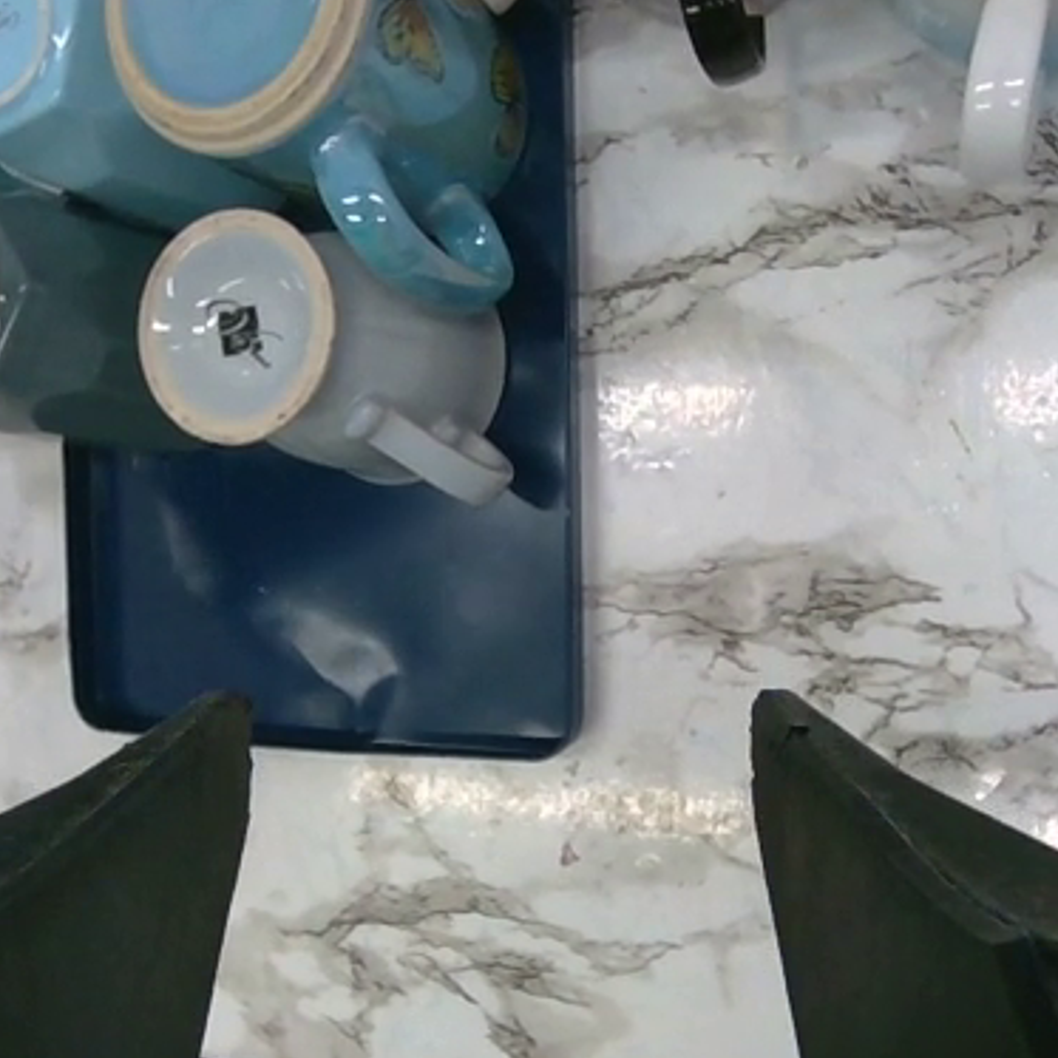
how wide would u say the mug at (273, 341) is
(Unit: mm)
63 mm.

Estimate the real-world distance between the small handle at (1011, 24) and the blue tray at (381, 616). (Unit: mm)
270 mm.

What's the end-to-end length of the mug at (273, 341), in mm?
118 mm.

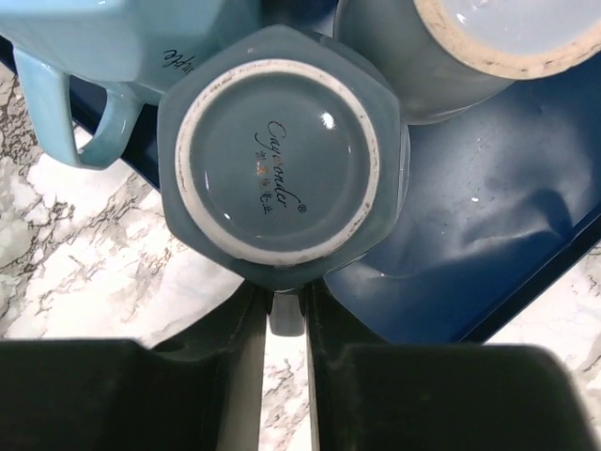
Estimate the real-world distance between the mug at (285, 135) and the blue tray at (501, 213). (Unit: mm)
163 mm.

